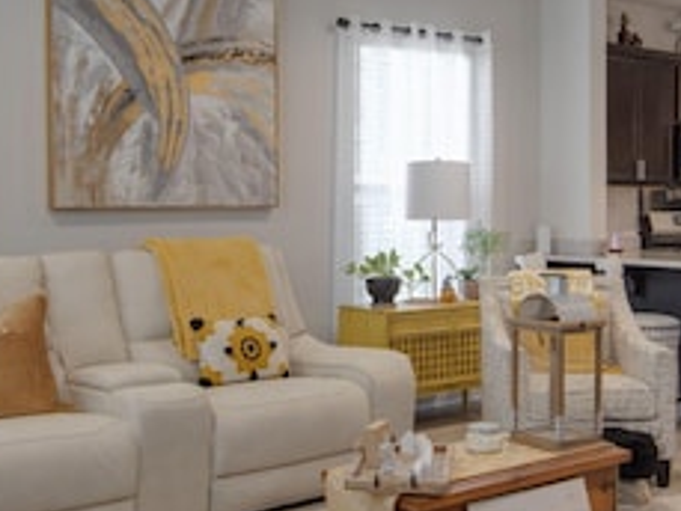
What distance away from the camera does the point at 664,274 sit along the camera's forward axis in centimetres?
606

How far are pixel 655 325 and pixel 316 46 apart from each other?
238cm

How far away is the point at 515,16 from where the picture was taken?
261 inches

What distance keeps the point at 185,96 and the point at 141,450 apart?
1979mm

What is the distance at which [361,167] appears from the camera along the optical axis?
579 cm

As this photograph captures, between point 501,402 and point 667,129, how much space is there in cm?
337

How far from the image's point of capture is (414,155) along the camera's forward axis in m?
6.04

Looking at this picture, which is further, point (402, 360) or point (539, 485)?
point (402, 360)

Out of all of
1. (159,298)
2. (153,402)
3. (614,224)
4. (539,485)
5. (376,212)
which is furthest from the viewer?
(614,224)

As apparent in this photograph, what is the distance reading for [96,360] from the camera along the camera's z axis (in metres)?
4.25

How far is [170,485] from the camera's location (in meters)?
3.79

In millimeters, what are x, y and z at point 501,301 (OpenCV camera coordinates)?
(749, 210, 4780)

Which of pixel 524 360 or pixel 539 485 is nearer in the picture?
pixel 539 485

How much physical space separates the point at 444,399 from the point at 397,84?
74.4 inches

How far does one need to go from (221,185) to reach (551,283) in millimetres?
1948

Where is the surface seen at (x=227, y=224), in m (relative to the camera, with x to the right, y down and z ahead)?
(-0.59, -0.17, 5.28)

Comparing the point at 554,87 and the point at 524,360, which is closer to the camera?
the point at 524,360

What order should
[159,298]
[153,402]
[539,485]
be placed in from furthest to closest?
[159,298], [153,402], [539,485]

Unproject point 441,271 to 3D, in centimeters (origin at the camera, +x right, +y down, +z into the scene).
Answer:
(61, 9, 621)

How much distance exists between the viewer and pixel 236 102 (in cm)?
518

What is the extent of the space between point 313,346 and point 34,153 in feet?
5.11

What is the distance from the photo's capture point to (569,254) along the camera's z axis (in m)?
6.61

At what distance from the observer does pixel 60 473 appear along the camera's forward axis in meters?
3.46
